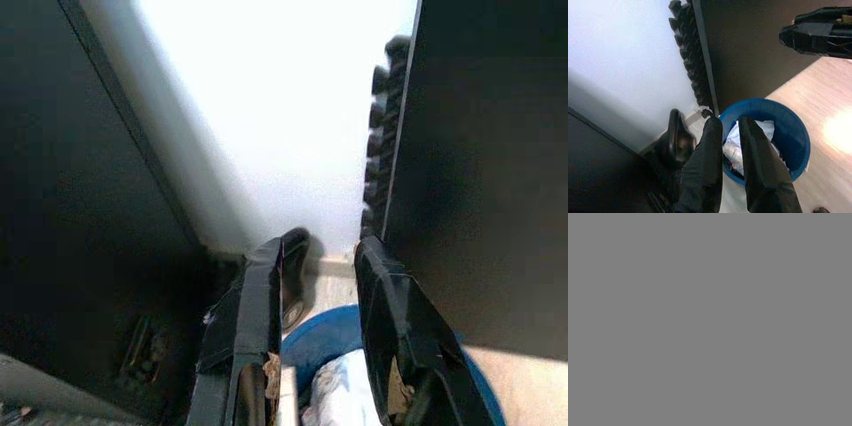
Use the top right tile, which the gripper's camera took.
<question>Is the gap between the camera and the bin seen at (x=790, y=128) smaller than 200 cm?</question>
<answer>Yep.</answer>
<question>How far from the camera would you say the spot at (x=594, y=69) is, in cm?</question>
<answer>47.7</answer>
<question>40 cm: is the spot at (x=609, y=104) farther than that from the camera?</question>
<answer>Yep.</answer>
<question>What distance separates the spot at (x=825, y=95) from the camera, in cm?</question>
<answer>91.7</answer>
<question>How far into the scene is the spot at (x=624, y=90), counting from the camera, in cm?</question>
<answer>57.9</answer>
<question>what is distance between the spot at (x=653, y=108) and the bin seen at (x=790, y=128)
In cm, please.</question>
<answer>51.7</answer>
